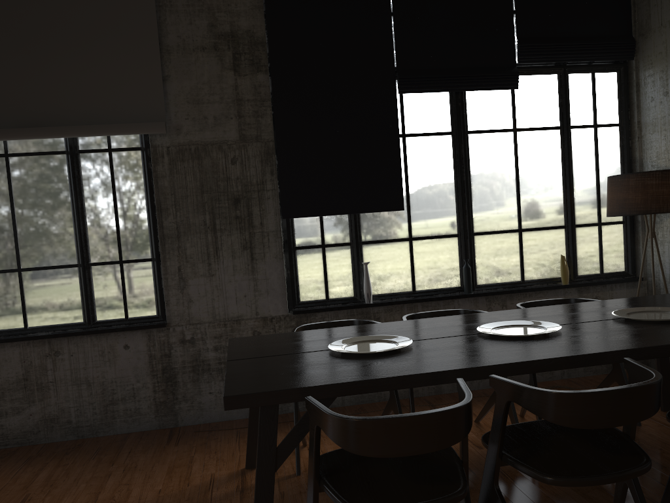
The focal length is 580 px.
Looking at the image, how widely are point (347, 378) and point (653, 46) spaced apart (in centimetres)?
512

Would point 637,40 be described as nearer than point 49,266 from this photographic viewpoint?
No

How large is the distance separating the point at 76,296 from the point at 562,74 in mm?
5306

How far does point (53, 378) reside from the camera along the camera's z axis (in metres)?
5.29

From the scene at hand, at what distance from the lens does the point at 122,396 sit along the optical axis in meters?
5.40

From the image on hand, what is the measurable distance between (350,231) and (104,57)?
108 inches

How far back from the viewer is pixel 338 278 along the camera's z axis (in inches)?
227

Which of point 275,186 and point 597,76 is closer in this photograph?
point 275,186

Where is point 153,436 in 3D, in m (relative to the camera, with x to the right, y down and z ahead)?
(-1.65, 1.51, 5.28)

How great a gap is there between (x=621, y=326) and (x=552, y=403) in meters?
1.50

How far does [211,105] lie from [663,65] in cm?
442

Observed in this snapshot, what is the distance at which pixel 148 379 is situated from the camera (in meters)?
5.43

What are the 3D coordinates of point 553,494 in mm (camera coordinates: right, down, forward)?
(1369, 1399, 3627)

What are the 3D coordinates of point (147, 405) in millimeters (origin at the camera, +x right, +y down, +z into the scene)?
(-1760, 1265, 5444)

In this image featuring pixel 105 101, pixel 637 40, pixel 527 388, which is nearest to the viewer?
pixel 527 388

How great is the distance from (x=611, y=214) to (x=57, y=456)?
5.44m

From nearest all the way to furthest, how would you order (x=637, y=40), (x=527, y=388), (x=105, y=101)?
(x=527, y=388), (x=105, y=101), (x=637, y=40)

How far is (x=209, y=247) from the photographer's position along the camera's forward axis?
5.45 metres

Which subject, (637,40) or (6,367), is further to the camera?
(637,40)

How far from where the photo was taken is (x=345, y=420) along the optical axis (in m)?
2.33

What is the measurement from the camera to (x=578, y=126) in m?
6.09

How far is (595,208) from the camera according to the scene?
6.19 meters

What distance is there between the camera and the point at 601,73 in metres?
6.11
